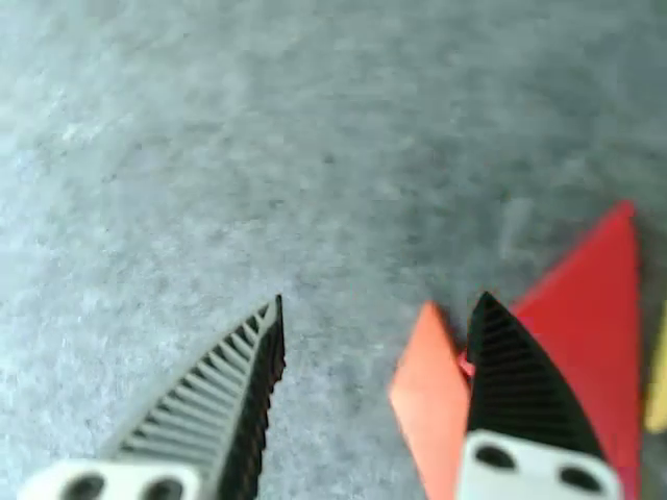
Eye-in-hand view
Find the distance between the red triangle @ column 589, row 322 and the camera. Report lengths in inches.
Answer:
Looks like 6 inches.
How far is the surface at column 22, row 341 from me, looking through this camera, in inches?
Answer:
Close to 9 inches.
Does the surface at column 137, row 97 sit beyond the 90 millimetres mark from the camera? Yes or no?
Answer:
yes
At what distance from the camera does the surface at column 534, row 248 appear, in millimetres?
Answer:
Roughly 149 millimetres.
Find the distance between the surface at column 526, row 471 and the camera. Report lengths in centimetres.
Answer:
Maybe 7 centimetres.
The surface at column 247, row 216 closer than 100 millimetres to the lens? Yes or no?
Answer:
no
